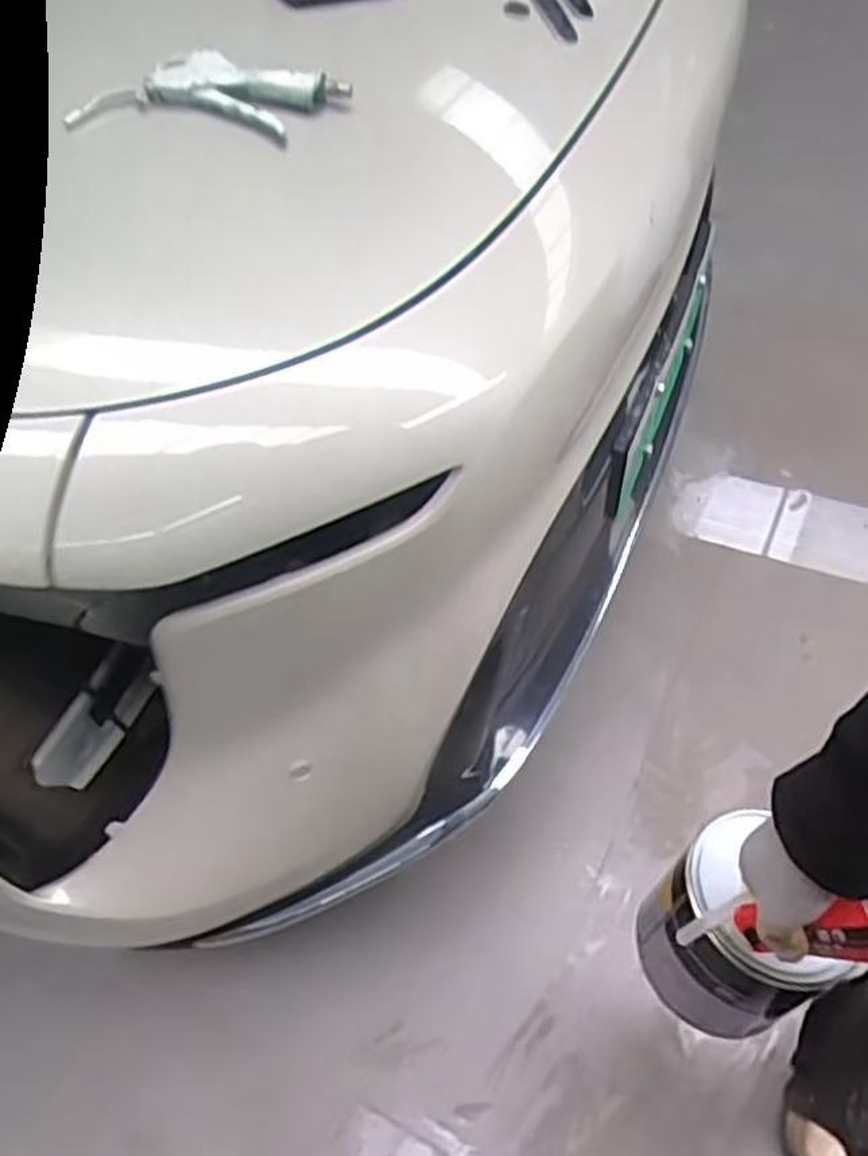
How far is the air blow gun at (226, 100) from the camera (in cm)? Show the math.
Edge pixels: (64, 125), (352, 91)
Real size ≈ 25.1 cm
Size in pixels = √((352 - 64)² + (125 - 91)²) = 290 px
Focal length ≈ 830 px
Distance from the camera = focal length · real size / size in pixels = 830 · 25.1 / 290 = 71.8 cm
